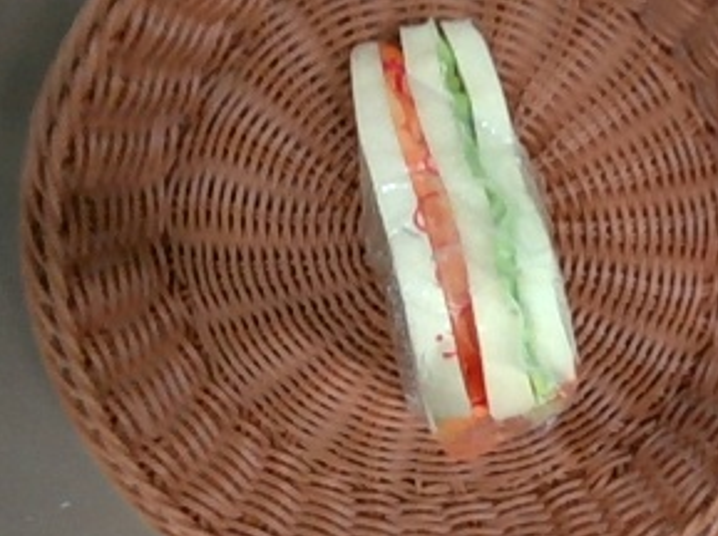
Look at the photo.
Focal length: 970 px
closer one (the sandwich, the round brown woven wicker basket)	sandwich
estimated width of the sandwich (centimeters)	5
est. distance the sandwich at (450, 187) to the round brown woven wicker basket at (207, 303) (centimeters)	14
